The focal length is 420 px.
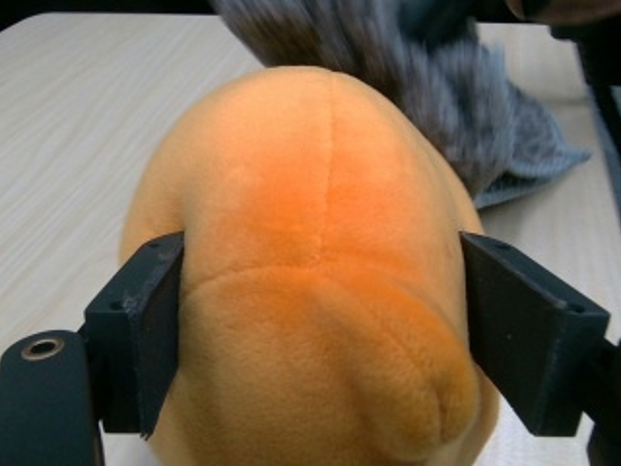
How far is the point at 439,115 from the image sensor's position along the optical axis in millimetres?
138

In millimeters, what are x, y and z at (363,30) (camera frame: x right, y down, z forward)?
(17, -64, 133)

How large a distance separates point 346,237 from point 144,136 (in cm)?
26.2

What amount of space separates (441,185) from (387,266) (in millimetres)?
29

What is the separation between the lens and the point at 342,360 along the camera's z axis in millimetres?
71

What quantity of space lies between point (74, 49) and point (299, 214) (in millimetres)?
455

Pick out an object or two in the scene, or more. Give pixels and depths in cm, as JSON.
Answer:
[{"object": "orange plush", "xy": [321, 282], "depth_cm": 7.3}]

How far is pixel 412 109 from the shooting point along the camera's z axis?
0.463ft

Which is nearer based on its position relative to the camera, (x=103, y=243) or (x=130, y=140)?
(x=103, y=243)

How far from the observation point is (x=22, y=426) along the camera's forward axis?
0.05 metres

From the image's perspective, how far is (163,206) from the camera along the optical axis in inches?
3.78

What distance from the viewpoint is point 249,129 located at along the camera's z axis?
0.286 ft

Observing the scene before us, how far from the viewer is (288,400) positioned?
7.2 cm

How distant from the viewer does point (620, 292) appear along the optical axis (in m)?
0.19

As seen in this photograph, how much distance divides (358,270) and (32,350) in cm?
5.4

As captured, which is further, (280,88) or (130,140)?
(130,140)

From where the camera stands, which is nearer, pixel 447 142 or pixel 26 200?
pixel 447 142

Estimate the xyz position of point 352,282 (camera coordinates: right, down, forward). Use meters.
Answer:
(0.007, 0.009, 0.073)
